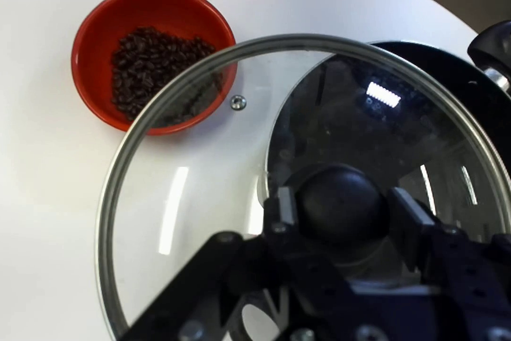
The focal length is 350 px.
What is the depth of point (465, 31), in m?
0.441
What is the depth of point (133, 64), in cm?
38.5
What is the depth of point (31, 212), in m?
0.366
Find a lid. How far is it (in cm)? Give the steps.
Position in the image: (348, 107)
Edge pixels: (99, 209), (471, 116)
Size in the image = √((471 - 99)² + (209 - 116)²) = 383 px
Actual size ≈ 23.6 cm
Depth = focal length × actual size / size in the image = 350 × 23.6 / 383 = 21.6 cm
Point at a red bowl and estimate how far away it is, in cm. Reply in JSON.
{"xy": [186, 18], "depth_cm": 39.0}
